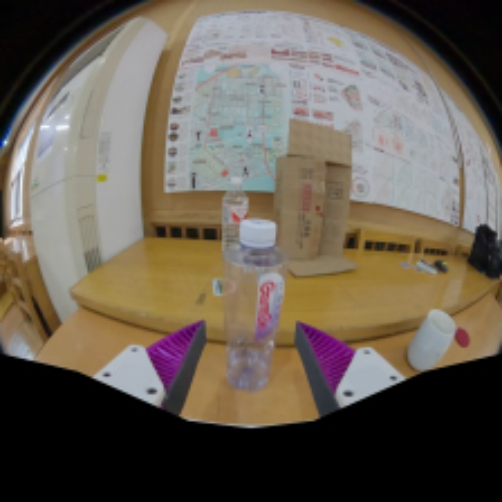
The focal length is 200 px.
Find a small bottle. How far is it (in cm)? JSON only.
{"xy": [254, 272], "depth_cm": 16.3}
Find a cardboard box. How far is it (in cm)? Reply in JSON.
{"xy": [314, 178], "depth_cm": 48.0}
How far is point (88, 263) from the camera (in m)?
0.421
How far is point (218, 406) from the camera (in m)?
0.197
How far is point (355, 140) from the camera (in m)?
0.602
